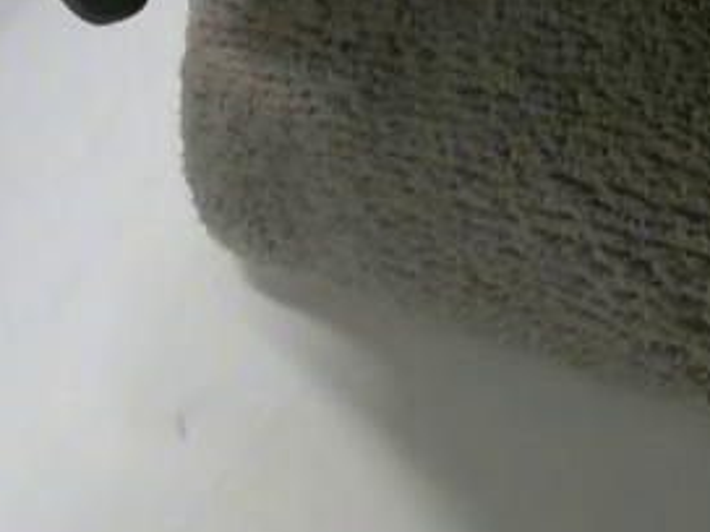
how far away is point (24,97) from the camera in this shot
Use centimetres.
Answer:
42.0 cm or so.
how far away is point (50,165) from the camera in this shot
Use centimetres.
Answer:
35.4 cm or so.
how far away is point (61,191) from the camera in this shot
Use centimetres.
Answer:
33.7 cm or so.
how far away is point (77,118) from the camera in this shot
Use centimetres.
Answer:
36.8 cm or so.
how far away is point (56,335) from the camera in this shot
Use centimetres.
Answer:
28.1 cm or so.
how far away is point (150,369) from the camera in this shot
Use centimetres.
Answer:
24.3 cm or so.
